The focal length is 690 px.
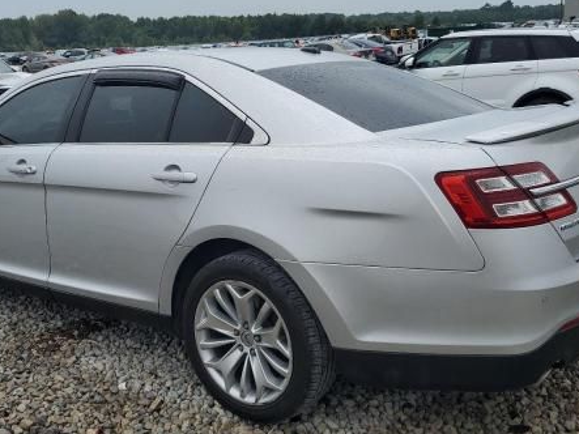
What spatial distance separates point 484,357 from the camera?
7.83 feet

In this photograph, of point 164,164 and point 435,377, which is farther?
point 164,164

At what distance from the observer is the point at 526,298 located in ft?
7.59

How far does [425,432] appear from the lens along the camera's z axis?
285 centimetres

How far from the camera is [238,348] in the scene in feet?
9.50

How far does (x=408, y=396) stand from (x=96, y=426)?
4.54 ft

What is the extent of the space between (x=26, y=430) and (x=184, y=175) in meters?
1.31

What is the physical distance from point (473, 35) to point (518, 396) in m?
7.67

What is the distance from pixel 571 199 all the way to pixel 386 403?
119 cm

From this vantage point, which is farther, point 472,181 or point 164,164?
point 164,164

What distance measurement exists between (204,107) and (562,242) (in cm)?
156

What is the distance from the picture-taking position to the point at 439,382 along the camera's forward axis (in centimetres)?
247

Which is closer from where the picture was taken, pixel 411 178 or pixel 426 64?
pixel 411 178

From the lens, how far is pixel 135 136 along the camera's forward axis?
323cm

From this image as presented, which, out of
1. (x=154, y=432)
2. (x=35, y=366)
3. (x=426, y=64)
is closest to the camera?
(x=154, y=432)

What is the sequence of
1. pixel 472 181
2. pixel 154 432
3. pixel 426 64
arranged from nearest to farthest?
pixel 472 181 < pixel 154 432 < pixel 426 64

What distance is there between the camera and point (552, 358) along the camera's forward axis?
242 centimetres

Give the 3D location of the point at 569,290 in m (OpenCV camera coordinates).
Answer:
(0.96, 0.25, 2.40)

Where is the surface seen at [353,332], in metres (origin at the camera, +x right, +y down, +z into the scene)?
(0.23, 0.42, 2.51)

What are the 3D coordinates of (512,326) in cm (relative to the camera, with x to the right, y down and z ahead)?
(75, 36, 234)

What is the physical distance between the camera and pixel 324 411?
2998 millimetres

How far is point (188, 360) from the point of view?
3225mm

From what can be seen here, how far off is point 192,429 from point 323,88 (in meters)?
1.58
